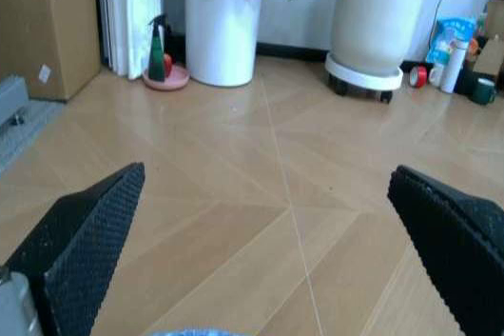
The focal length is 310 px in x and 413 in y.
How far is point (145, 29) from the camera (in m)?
1.36
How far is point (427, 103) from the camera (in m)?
1.64
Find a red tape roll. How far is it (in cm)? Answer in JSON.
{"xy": [417, 77], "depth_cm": 177.2}
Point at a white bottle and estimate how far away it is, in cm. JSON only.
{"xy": [455, 68], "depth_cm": 174.6}
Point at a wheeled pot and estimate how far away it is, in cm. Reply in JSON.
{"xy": [379, 12], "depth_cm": 136.1}
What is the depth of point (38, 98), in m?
1.15
